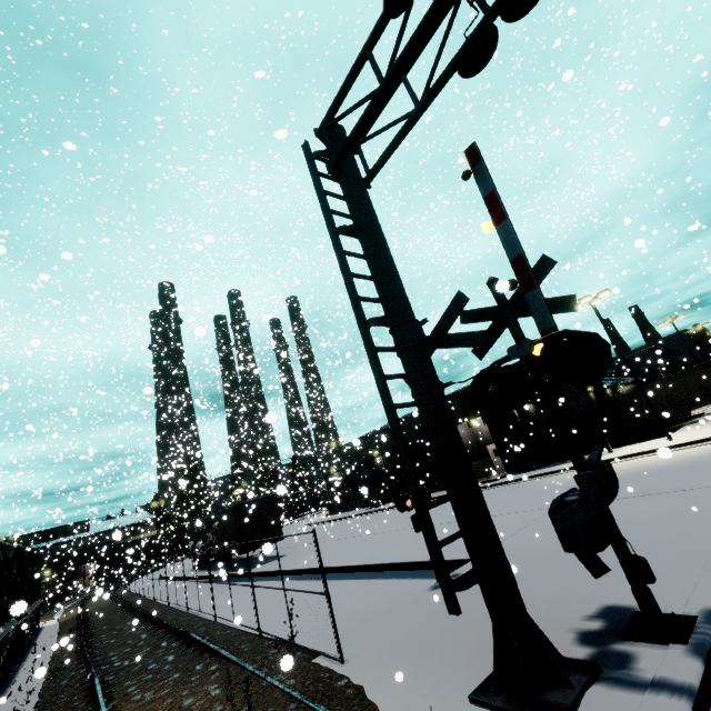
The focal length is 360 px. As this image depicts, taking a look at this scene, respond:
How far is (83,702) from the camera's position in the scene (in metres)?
7.59

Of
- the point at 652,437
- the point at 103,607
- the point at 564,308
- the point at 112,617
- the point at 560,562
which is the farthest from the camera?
the point at 652,437

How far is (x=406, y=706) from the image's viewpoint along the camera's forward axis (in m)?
4.34

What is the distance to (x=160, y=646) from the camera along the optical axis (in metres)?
10.2

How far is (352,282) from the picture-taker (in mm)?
5898

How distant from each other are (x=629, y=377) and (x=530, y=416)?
1769 inches

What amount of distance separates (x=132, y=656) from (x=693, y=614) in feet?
42.8

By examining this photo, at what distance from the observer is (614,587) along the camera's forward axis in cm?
571

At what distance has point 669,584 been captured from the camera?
5.28 meters

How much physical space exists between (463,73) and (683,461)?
18153 mm

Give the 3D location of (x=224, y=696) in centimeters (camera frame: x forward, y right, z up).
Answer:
(588, -216, -563)

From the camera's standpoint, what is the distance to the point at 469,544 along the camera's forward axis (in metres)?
4.39

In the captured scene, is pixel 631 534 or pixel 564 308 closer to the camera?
pixel 564 308

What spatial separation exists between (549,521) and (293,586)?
410 inches

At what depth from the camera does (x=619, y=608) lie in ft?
16.6

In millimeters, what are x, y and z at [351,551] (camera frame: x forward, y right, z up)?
(16125, -176, -8894)

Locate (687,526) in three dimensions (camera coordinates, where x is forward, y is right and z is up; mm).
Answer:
(7324, 6832, -3513)

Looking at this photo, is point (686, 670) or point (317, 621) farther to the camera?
point (317, 621)

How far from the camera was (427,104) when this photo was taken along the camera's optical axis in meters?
5.62

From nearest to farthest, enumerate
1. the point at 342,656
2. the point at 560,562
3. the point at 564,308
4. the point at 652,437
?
the point at 564,308, the point at 342,656, the point at 560,562, the point at 652,437

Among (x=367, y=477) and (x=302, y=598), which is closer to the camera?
(x=302, y=598)

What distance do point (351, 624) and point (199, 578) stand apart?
22.0 m

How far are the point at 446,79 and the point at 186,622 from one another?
1663 cm
